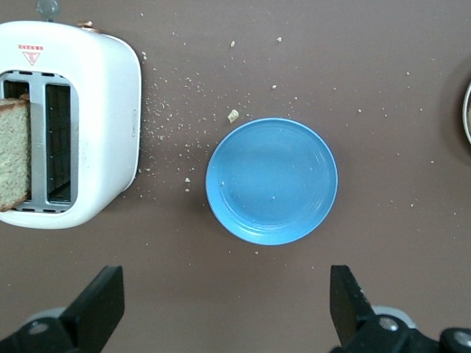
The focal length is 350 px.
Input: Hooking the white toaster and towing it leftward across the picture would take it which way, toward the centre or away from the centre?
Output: Away from the centre
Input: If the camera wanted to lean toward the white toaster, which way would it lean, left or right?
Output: Left
